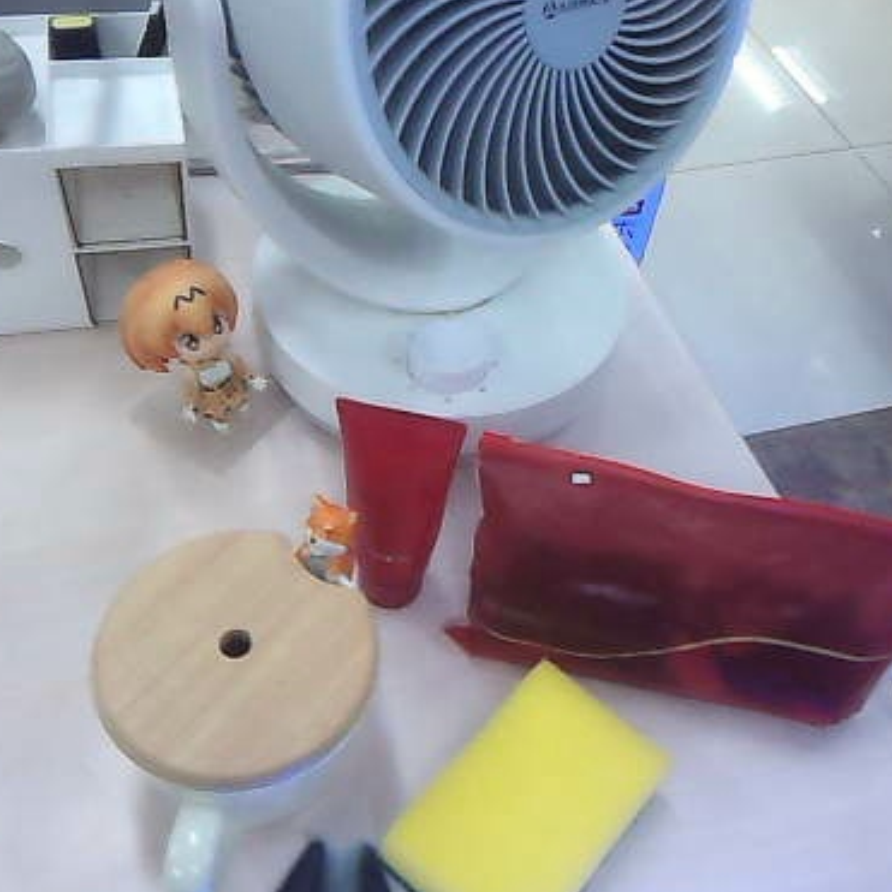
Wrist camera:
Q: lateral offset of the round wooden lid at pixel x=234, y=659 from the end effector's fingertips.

The TCP must translate sideways to align with the round wooden lid at pixel x=234, y=659, by 7.1 cm left.

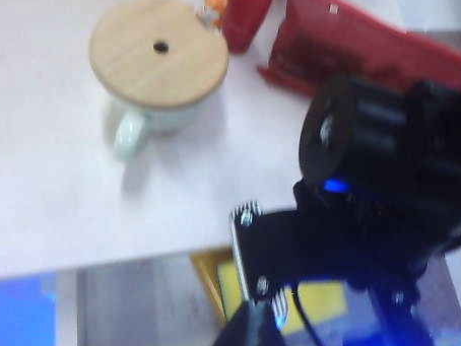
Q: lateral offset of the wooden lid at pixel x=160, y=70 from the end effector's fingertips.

The TCP must translate sideways to align with the wooden lid at pixel x=160, y=70, by 10.0 cm left.

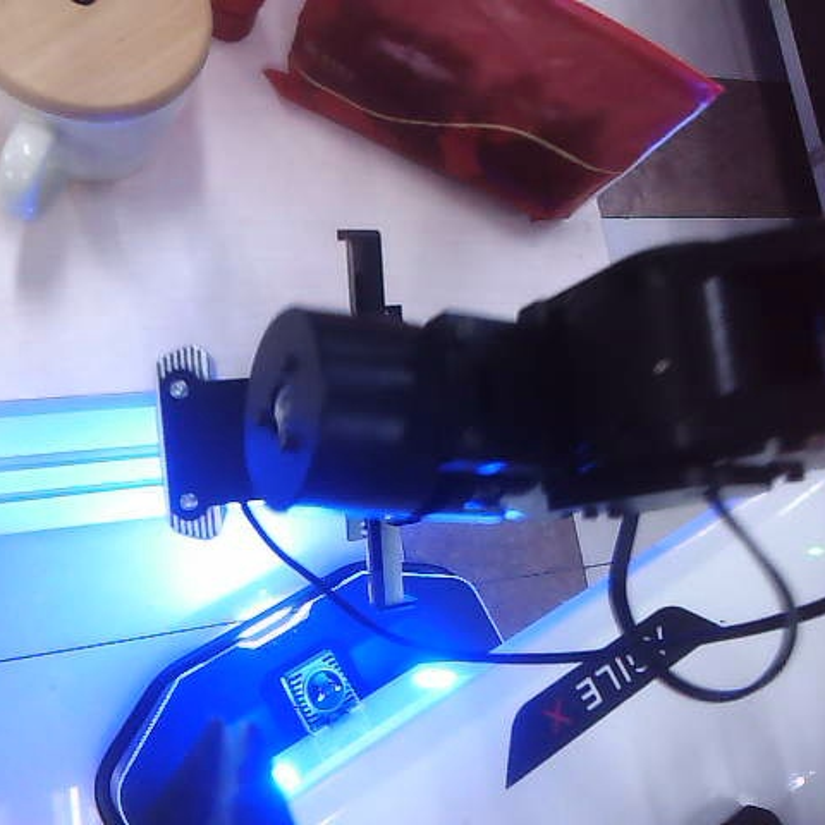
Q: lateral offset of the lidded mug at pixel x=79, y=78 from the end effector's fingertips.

The TCP must translate sideways to align with the lidded mug at pixel x=79, y=78, by 8.3 cm left.

